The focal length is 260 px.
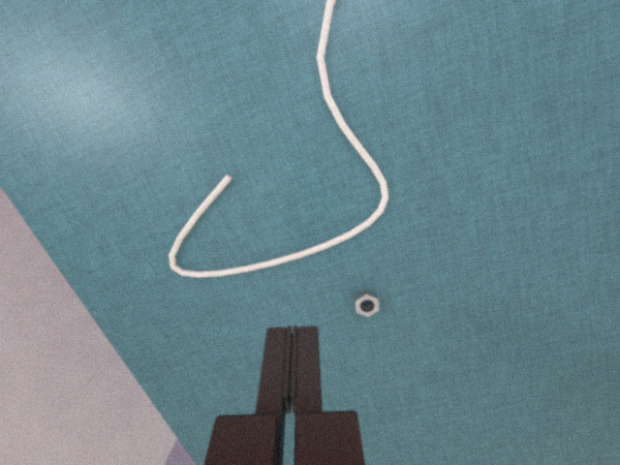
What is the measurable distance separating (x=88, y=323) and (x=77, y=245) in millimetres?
396

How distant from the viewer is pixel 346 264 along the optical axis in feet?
0.726

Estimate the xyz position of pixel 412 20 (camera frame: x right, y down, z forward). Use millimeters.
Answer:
(66, -136, 168)

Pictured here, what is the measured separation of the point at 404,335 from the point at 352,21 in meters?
0.250

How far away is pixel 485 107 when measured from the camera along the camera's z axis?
7.09 inches

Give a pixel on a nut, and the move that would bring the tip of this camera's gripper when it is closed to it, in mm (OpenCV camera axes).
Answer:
(369,307), offset (60, 17, 105)

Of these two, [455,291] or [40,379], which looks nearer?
[455,291]

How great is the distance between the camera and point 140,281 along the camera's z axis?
23.6 cm

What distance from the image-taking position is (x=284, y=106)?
0.612ft

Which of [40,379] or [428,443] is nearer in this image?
[428,443]

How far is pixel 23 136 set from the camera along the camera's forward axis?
20.2cm

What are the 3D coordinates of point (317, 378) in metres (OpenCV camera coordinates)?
(0.003, 0.055, 0.098)

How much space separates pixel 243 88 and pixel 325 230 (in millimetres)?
120

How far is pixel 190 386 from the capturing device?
271 mm

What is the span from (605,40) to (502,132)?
0.075 metres

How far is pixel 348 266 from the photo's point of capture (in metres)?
0.222

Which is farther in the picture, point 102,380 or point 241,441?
point 102,380

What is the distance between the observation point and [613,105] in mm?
176
